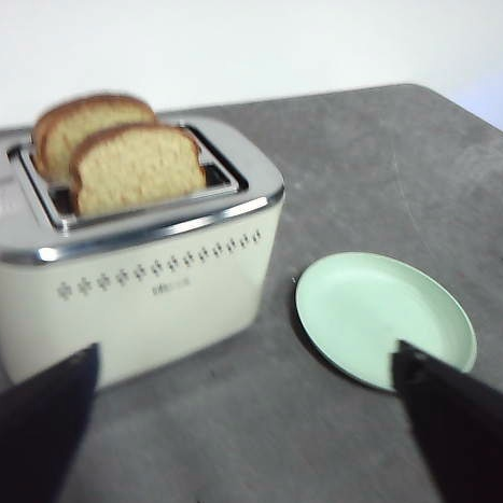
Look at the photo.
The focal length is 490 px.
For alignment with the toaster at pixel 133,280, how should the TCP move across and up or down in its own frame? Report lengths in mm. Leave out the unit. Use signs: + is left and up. (85, -70)
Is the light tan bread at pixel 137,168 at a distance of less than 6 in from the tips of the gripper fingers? no
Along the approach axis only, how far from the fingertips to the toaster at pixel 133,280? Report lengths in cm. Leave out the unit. 22.0
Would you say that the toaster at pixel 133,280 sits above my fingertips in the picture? yes
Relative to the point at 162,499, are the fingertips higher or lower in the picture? higher
